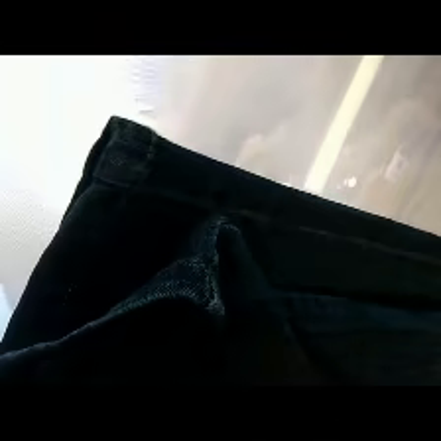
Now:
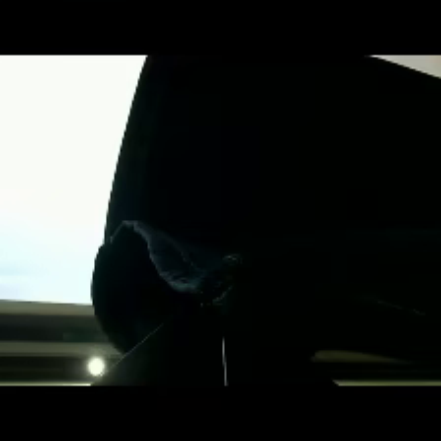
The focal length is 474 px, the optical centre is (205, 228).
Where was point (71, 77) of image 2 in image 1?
out of view
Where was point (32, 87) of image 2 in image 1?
out of view
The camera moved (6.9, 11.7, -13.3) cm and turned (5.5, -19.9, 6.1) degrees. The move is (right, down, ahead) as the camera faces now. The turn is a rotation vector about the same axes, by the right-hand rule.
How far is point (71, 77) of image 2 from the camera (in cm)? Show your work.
Match in image 1: out of view, so can't triangulate
Depth ≈ 31.9 cm
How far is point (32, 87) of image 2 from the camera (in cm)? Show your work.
Match in image 1: out of view, so can't triangulate
Depth ≈ 31.7 cm
